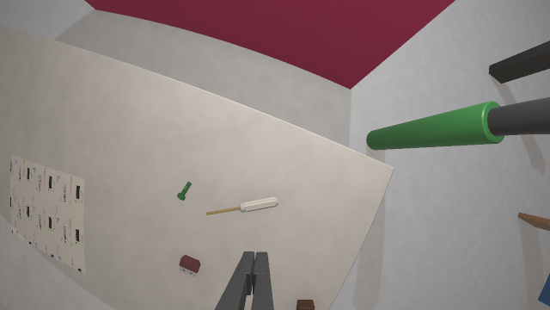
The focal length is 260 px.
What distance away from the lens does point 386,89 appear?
1.093m

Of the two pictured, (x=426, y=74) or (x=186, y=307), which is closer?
(x=186, y=307)

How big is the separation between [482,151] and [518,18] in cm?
122.6

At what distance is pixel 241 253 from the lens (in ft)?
1.327

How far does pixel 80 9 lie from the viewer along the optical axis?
3.539 ft

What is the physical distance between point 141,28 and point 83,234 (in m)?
1.098

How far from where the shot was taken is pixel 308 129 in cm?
108.9

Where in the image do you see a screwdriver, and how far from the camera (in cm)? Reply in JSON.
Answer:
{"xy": [251, 206], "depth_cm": 38.9}

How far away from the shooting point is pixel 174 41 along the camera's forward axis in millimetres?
1084

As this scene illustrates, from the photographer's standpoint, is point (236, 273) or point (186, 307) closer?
point (236, 273)

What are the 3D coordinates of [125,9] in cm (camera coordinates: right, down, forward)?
(-76.2, -73.6, 100.2)

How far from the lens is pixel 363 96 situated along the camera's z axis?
42.98 inches

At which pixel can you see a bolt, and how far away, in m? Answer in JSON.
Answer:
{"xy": [184, 191], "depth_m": 0.394}

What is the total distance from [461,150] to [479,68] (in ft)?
1.717

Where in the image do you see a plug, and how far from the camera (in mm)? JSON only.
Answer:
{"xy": [189, 265], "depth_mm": 393}

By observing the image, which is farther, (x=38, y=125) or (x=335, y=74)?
(x=335, y=74)

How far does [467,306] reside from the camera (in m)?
1.096

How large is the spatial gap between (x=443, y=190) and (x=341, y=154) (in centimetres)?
103.2

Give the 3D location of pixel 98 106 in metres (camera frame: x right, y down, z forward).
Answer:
(-0.337, -0.093, 0.402)

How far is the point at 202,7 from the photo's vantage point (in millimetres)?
802
